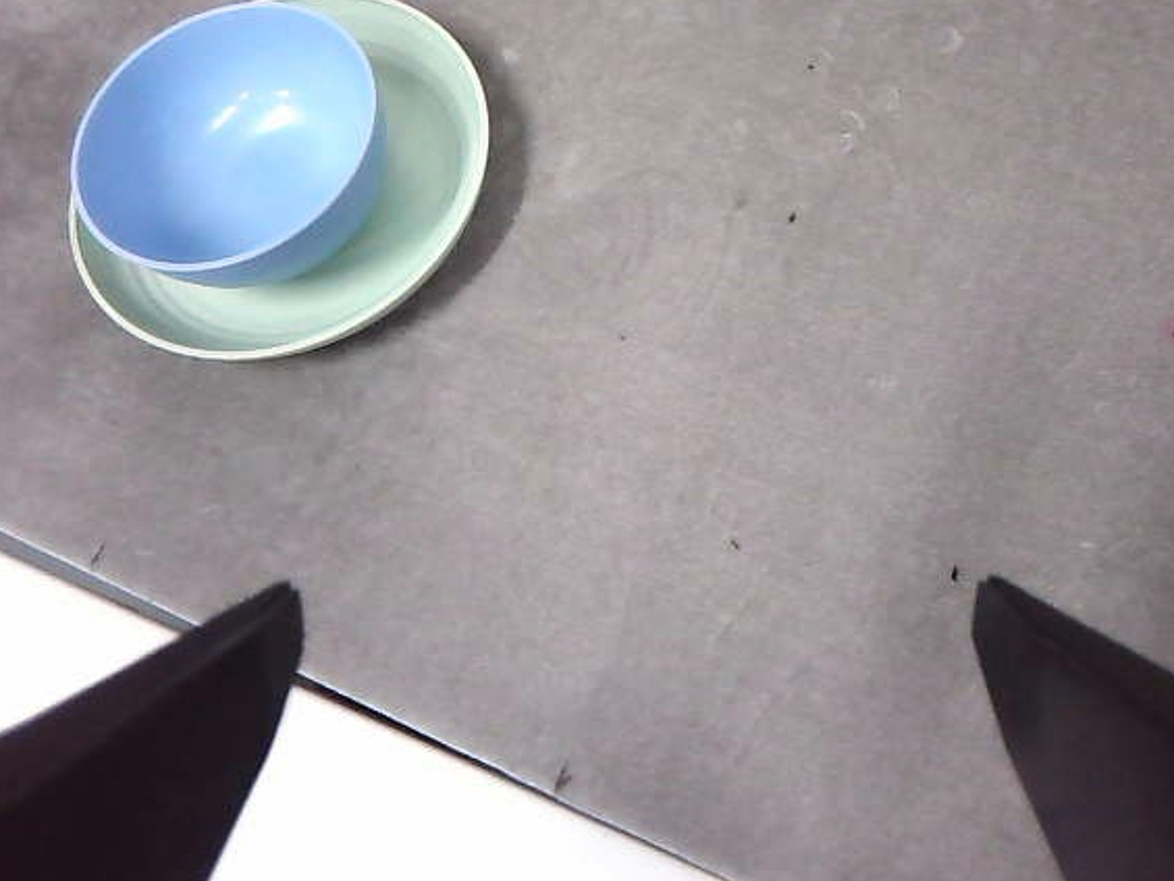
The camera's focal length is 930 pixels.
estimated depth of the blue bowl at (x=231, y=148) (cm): 45.0
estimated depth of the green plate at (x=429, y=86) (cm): 45.2
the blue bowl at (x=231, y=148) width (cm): 13.5
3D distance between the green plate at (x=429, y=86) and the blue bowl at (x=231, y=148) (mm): 99
